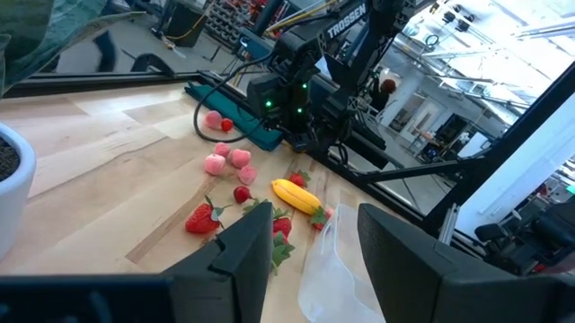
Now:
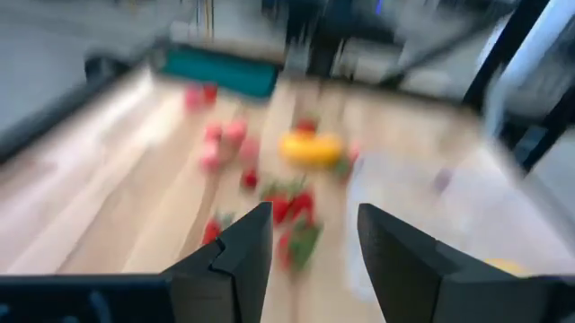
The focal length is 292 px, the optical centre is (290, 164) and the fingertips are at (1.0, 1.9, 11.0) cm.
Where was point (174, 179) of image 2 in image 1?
[180, 166]
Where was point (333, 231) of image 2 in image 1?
[297, 261]
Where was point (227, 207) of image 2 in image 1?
[217, 204]
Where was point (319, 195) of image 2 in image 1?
[293, 229]
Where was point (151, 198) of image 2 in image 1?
[157, 170]
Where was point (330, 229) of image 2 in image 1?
[294, 259]
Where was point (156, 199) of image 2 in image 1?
[161, 173]
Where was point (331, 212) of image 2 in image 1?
[300, 245]
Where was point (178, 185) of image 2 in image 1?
[182, 171]
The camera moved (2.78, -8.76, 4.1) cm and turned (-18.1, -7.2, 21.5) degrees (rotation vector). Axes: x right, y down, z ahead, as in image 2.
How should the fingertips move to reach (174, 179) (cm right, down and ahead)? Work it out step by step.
Same point in image 1: (180, 166)
Lens distortion: small
Without the rotation = (180, 166) rotated by (18.1, 7.2, -21.5) degrees = (208, 109)
Parallax in y = 109 − 179 = -70 px
Pixels from centre = 109 − 164 = -55 px
Depth = (focal length × move down − pixels from centre × move ahead) ÷ parallax = (292 × (-8.76) − (-55) × 4.1) ÷ (-70) = (-2557.92 − (-225.5)) ÷ (-70) = -2332.42 ÷ (-70) = 33.3 cm
Right of the camera = (x − centre x) × depth ÷ focal length = (174 − 290) × 33.3 ÷ 292 = -13.2 cm
Down from the camera = (y − centre y) × depth ÷ focal length = (179 − 164) × 33.3 ÷ 292 = 1.7 cm
From the fingertips = (right, down, depth) − fingertips = (-13.2, 1.7, 33.3) − (1.0, 1.9, 11.0) = (-14.2, -0.2, 22.3) cm
If I closed now, would that point be between the fingertips? no
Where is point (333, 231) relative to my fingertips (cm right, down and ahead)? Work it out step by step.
Same point in image 1: (297, 261)
Lens distortion: small
Without the rotation = (297, 261) rotated by (18.1, 7.2, -21.5) degrees = (350, 152)
Parallax in y = 152 − 231 = -79 px
Pixels from centre = 152 − 164 = -12 px
Depth = (focal length × move down − pixels from centre × move ahead) ÷ parallax = (292 × (-8.76) − (-12) × 4.1) ÷ (-79) = (-2557.92 − (-49.2)) ÷ (-79) = -2508.72 ÷ (-79) = 31.8 cm
Right of the camera = (x − centre x) × depth ÷ focal length = (333 − 290) × 31.8 ÷ 292 = 4.7 cm
Down from the camera = (y − centre y) × depth ÷ focal length = (231 − 164) × 31.8 ÷ 292 = 7.3 cm
From the fingertips = (right, down, depth) − fingertips = (4.7, 7.3, 31.8) − (1.0, 1.9, 11.0) = (3.7, 5.4, 20.8) cm
If I closed now, would that point be between the fingertips? no
